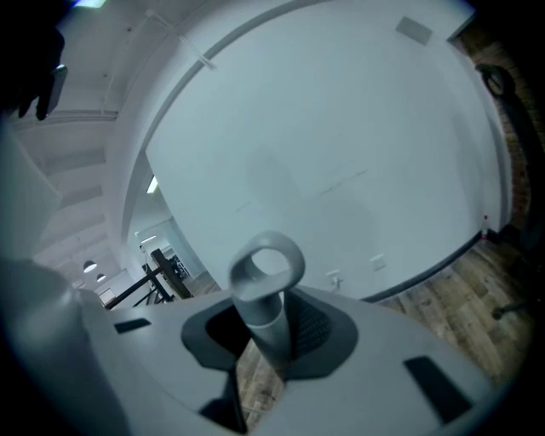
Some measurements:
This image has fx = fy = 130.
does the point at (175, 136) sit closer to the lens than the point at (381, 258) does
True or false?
false
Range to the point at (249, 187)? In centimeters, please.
Roughly 73.6 centimetres from the viewpoint.
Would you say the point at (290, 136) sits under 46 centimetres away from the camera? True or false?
false
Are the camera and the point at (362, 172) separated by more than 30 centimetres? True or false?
true
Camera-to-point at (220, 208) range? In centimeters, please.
84.1 centimetres or so.
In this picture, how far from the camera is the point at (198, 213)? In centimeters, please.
I'd estimate 91.2 centimetres.
